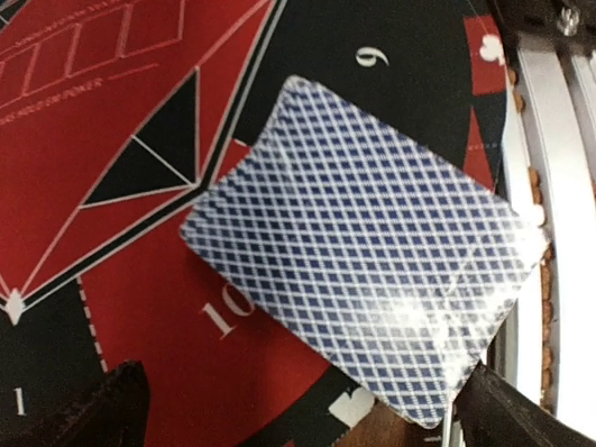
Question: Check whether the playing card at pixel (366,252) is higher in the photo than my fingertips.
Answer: yes

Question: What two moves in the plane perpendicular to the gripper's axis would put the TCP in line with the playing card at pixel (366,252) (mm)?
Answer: 17 mm to the right and 30 mm up

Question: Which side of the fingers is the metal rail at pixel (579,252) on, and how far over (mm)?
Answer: 104 mm to the right

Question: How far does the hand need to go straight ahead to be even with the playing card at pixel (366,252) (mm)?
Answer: 22 mm

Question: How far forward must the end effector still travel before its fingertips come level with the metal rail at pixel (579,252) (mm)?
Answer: 33 mm

